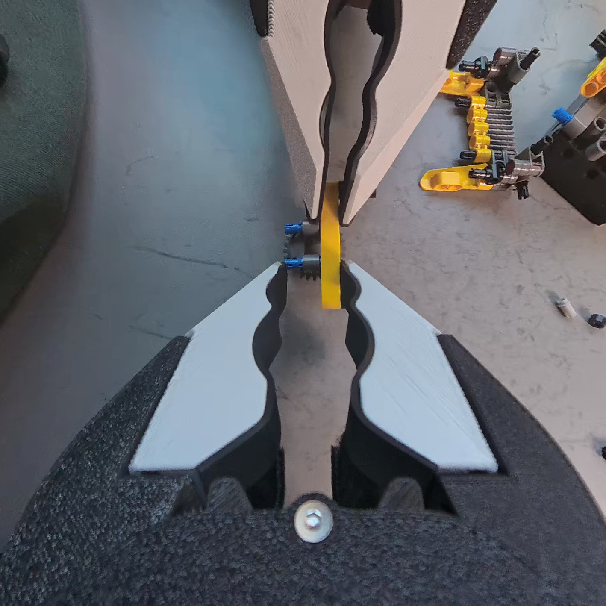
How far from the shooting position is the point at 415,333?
94 millimetres

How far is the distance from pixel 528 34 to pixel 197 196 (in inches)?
8.88

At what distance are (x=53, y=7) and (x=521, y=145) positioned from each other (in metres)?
0.24

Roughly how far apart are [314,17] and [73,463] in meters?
0.13

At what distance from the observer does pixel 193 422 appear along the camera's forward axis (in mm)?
72

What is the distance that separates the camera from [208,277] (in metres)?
0.16

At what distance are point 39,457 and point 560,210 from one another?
0.28 m

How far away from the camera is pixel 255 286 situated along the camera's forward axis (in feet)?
0.38

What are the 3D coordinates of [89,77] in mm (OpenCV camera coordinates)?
(-105, -112, 174)

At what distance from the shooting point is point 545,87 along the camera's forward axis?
0.20m

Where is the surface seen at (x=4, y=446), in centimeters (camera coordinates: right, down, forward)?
(-11.9, 5.8, 14.5)

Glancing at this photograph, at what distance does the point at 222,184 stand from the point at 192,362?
11.3 centimetres

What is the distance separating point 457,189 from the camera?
7.12 inches

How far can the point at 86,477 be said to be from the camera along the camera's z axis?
0.207 feet

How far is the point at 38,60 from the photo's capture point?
0.479ft

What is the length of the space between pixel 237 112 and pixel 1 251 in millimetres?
122

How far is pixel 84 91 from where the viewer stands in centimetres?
16.5

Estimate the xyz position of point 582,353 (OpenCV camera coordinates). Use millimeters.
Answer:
(147, 26, 174)
